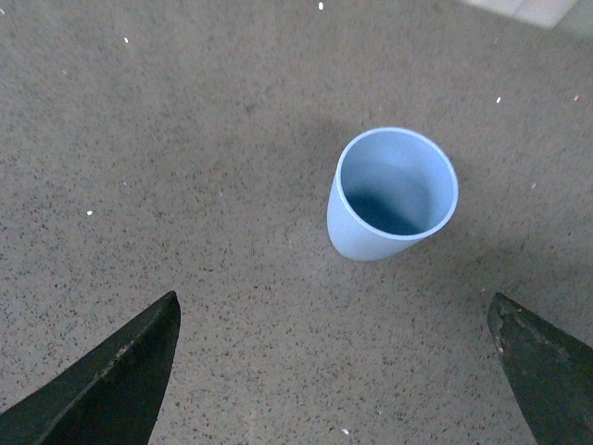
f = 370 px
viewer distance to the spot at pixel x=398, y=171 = 11 inches.
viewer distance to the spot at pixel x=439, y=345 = 12 inches.
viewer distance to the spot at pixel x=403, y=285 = 13 inches.
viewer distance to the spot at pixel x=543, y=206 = 14 inches.
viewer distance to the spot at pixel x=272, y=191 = 13 inches.
